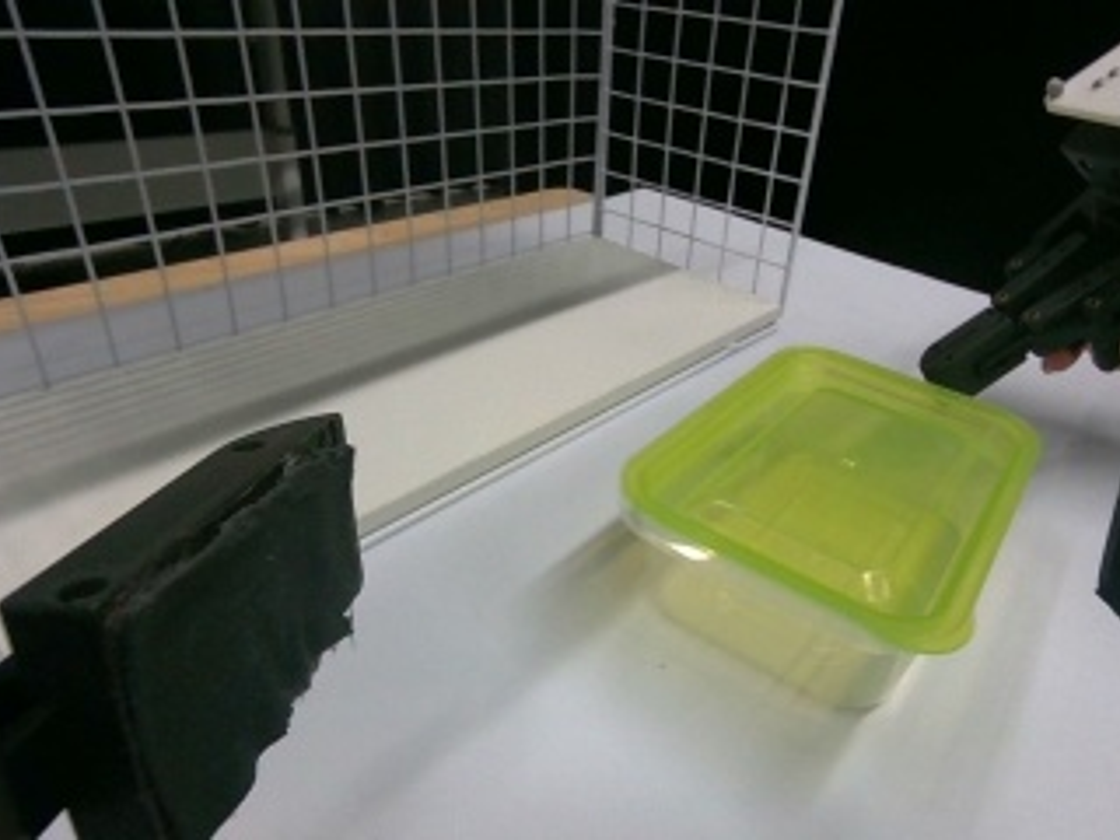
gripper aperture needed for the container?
11.8 centimeters.
